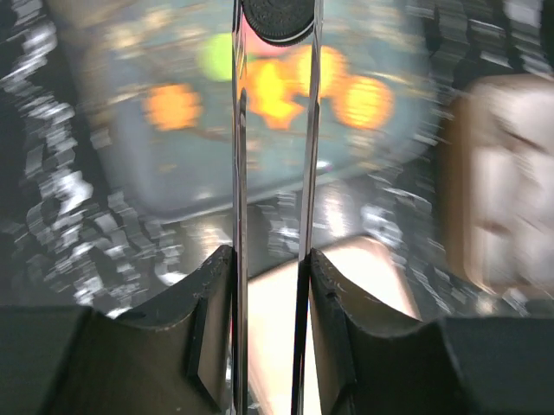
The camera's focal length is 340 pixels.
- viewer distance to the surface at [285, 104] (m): 0.317
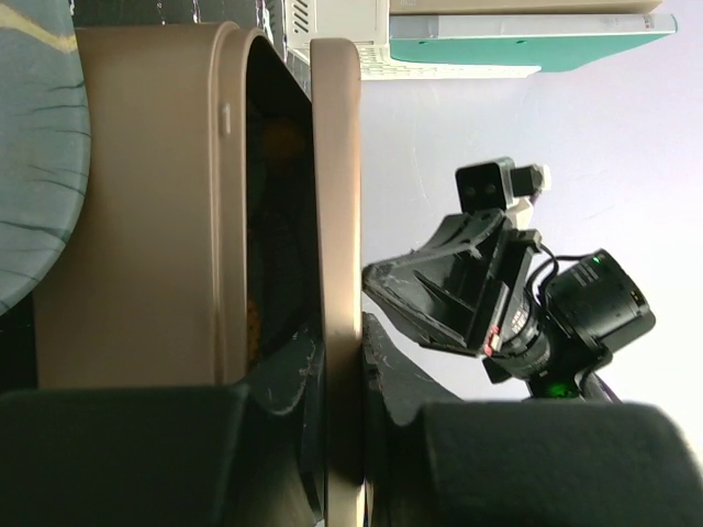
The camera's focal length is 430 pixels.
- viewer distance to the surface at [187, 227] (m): 0.107
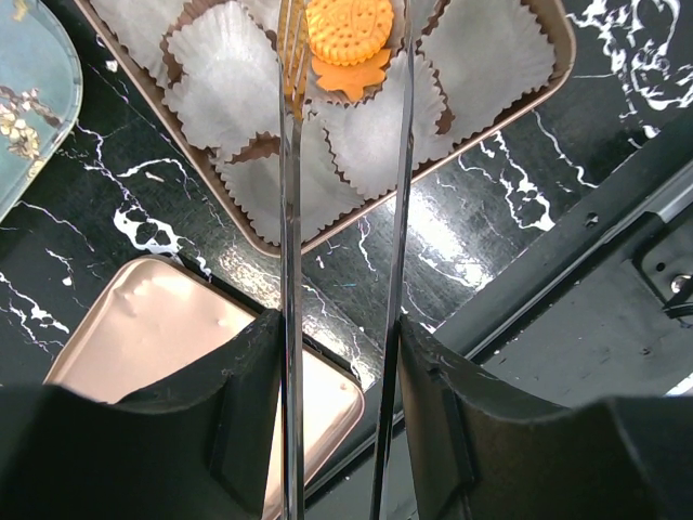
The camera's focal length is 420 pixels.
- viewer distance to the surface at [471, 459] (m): 0.063
